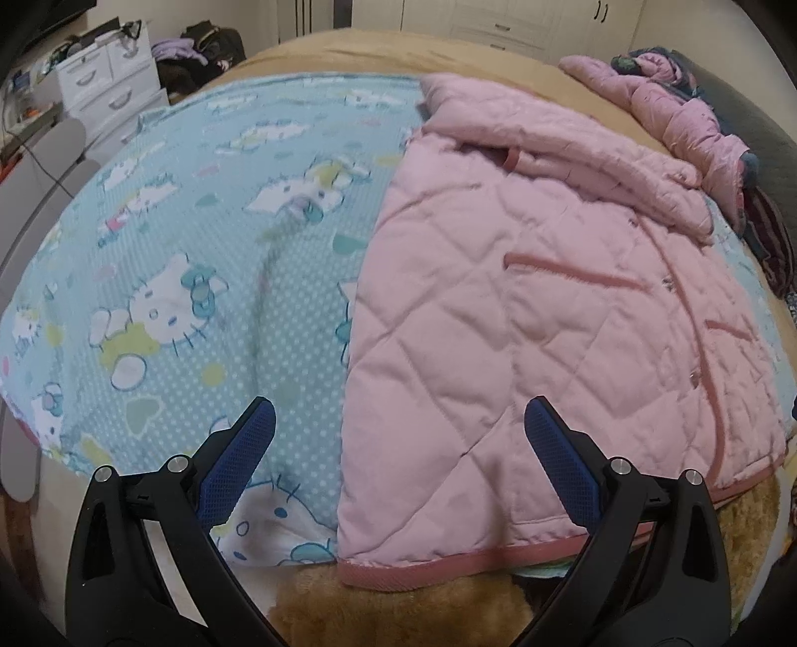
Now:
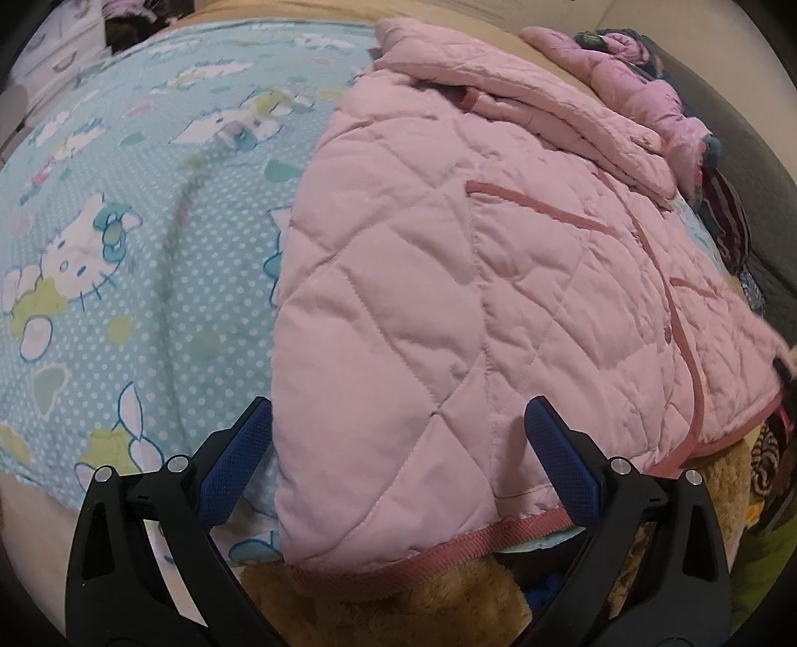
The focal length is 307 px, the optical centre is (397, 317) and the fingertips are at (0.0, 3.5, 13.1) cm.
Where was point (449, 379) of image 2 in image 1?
[479, 428]
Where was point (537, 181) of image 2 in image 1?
[571, 243]
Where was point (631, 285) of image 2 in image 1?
[655, 337]
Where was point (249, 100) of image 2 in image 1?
[311, 169]
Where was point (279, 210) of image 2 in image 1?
[346, 282]
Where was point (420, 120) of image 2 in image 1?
[465, 192]
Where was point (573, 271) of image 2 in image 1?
[596, 331]
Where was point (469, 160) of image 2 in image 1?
[508, 231]
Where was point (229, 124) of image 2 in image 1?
[296, 197]
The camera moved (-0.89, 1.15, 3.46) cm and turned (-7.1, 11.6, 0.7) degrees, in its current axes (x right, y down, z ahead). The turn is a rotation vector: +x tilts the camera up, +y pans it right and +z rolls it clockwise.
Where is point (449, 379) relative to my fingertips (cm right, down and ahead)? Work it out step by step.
Match in image 1: (479, 428)
Lens distortion: too large to triangulate
Depth ≈ 11.3 cm
Right of the camera = (x − centre x) × depth / focal length = (449 − 397) × 11.3 / 307 = 1.9 cm
Down from the camera = (y − centre y) × depth / focal length = (379 − 317) × 11.3 / 307 = 2.3 cm
Offset = (right, down, depth) − fingertips = (1.9, 2.3, 11.3) − (0.0, 3.5, 13.1) = (1.9, -1.2, -1.8) cm
If I closed now, would that point be between the fingertips? maybe
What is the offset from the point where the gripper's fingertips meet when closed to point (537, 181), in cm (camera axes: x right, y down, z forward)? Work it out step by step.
Match in image 1: (571, 243)
Lens distortion: too large to triangulate
Depth ≈ 19.0 cm
Right of the camera ≈ 10.1 cm
Down from the camera ≈ -9.8 cm
Offset = (right, down, depth) − fingertips = (10.1, -9.8, 19.0) − (0.0, 3.5, 13.1) = (10.1, -13.3, 5.9) cm
If I closed now, would that point be between the fingertips? no
